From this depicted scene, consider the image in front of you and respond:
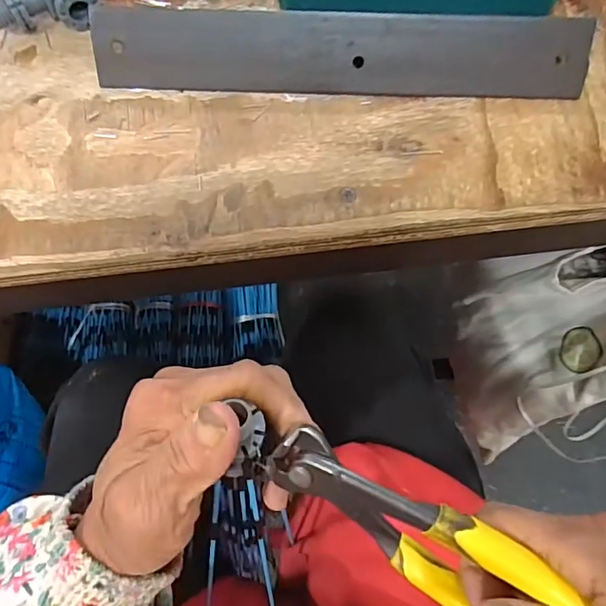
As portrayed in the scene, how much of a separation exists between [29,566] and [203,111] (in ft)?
0.760

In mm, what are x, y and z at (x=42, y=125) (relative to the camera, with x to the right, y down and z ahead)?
(-138, -94, 263)

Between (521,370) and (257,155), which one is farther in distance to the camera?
(521,370)

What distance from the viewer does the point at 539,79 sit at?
0.879ft

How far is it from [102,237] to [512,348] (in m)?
0.533

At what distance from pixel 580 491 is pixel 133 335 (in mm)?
889

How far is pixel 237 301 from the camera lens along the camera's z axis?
96.1 cm

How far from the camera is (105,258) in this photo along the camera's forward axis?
9.30 inches

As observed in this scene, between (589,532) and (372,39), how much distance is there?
0.234 metres

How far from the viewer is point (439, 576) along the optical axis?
19.8 centimetres

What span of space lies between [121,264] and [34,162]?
7.6cm

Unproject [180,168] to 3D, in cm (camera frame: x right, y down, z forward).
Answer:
(-6.2, -6.8, 25.5)

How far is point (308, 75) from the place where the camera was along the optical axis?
267 mm

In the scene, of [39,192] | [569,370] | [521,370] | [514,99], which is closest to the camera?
[39,192]

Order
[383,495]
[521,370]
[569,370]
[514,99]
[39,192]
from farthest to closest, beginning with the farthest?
1. [521,370]
2. [569,370]
3. [514,99]
4. [39,192]
5. [383,495]

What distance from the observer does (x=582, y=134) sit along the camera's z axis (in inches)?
10.54

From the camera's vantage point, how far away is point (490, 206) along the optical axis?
253 mm

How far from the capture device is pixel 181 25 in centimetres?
25.6

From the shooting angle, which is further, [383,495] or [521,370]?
[521,370]

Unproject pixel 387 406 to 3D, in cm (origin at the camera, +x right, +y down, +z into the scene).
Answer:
(5.7, 7.1, 34.4)

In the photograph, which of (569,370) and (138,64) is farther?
(569,370)

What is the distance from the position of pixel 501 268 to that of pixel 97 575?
1.864ft

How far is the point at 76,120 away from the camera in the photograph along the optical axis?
263mm
